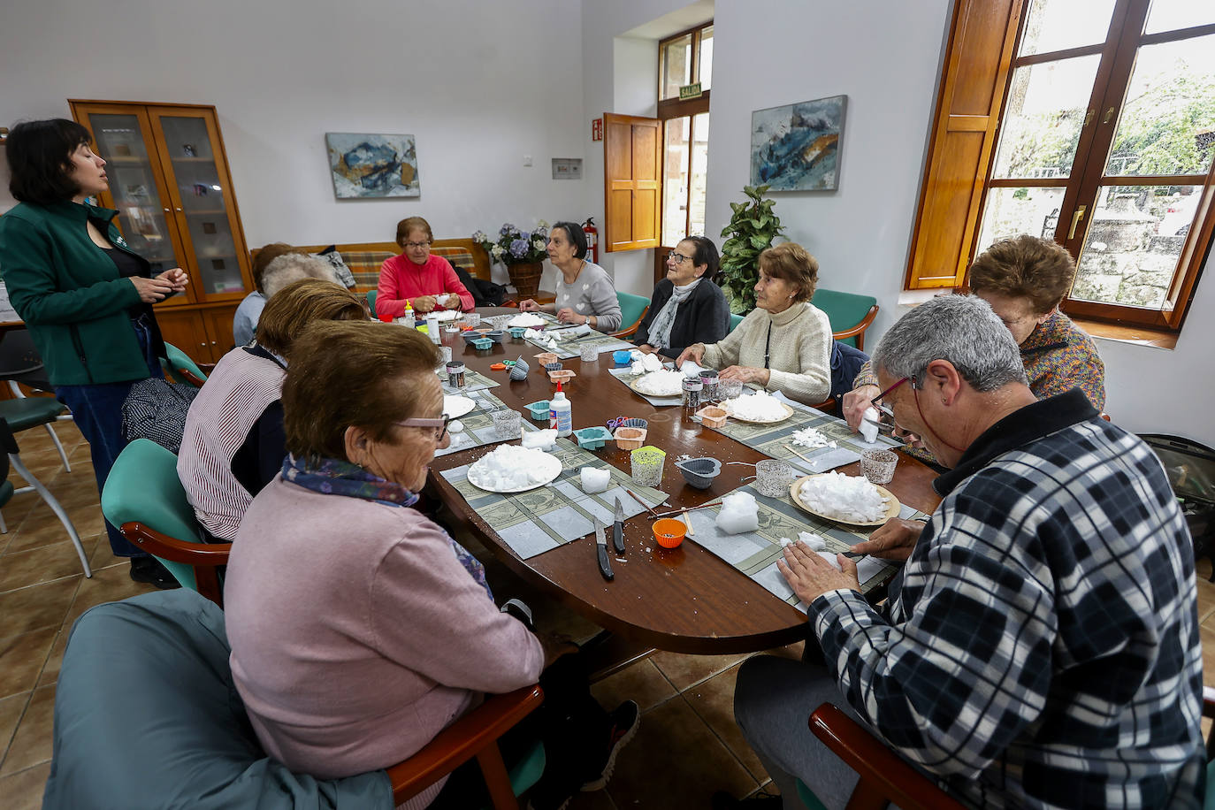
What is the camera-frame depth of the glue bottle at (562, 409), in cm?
168.8
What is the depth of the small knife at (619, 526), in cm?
114.6
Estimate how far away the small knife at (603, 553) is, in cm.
107.0
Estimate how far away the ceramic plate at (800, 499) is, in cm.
124.3
